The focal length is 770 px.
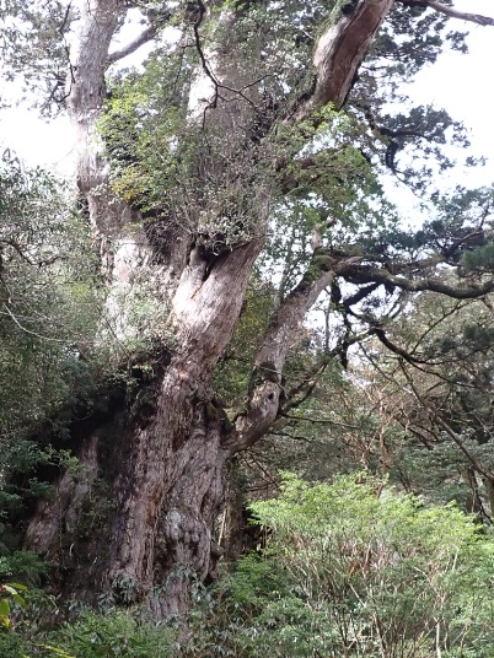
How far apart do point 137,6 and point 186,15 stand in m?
3.39

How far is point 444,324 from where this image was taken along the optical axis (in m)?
16.1

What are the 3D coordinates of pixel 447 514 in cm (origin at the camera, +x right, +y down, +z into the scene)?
(232, 216, 875)

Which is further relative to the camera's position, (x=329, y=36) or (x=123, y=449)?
(x=329, y=36)

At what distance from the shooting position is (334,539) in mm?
7052

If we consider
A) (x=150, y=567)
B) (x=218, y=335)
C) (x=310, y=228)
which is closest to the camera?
(x=150, y=567)

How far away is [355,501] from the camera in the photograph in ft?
24.4

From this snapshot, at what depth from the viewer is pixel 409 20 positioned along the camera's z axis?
551 inches

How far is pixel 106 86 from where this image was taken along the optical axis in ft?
39.4

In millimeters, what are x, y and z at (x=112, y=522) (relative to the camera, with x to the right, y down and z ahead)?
(-1462, 2109, 8145)

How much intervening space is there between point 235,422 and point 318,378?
10.5 feet

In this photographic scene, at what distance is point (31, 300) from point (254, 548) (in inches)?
232

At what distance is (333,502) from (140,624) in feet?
7.47

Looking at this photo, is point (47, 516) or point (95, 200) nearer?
point (47, 516)

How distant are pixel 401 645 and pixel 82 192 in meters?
7.22

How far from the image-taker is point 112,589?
747 cm

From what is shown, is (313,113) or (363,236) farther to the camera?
(363,236)

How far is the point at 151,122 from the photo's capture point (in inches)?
401

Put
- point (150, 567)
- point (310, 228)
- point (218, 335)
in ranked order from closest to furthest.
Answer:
1. point (150, 567)
2. point (218, 335)
3. point (310, 228)

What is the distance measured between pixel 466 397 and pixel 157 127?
9.44 metres

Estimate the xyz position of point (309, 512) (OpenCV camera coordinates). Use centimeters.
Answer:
(60, 179, 731)

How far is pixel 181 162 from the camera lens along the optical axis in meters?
9.92

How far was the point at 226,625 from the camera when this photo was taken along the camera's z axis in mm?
7291
